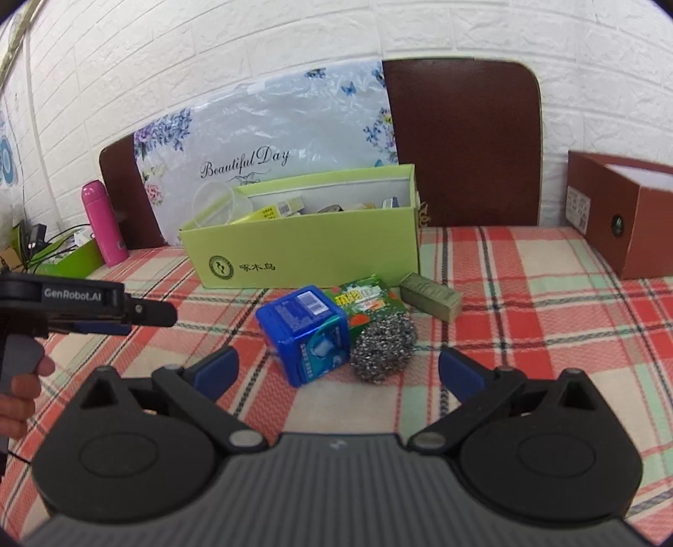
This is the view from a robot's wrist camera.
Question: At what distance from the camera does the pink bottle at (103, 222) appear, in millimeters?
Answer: It's about 538 millimeters away.

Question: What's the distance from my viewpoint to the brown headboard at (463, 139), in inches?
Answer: Roughly 14.4 inches from the viewpoint.

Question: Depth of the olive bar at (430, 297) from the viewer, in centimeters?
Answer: Its depth is about 27.3 centimeters.

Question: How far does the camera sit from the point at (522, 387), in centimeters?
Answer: Approximately 7.4 centimeters.

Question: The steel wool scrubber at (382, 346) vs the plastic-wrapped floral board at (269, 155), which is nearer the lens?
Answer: The steel wool scrubber is nearer the lens.

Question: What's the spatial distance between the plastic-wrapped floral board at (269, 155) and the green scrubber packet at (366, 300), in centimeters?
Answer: About 28.7 centimeters apart.

